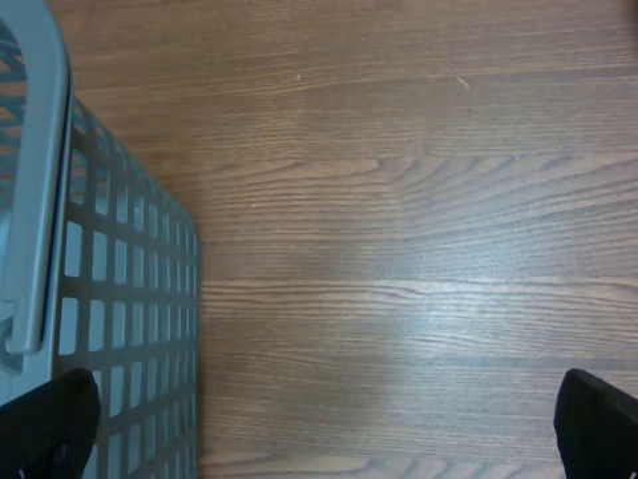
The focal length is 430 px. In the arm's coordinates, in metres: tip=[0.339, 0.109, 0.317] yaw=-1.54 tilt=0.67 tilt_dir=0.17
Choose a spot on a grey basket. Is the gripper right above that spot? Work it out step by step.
Grey basket: at (48, 257)
Going straight down, the gripper lands at: (356, 344)
Error right in the picture ~ -0.107 m
Error up in the picture ~ 0.039 m
Picture right, in the arm's axes = (cos(yaw), sin(yaw)) = (cos(-1.54), sin(-1.54)) = (0.031, -1.000)
Picture up, in the arm's axes = (-sin(yaw), cos(yaw)) = (1.000, 0.031)
Move = error right * picture right + error up * picture up = -0.107 * (0.031, -1.000) + 0.039 * (1.000, 0.031) = (0.036, 0.108) m
New position = tip + move = (0.339, 0.109) + (0.036, 0.108) = (0.375, 0.217) m
Length of the move = sqrt(0.036**2 + 0.108**2) = 0.114 m
Lined up (within 0.02 m)? 0.114 >= 0.02, so no
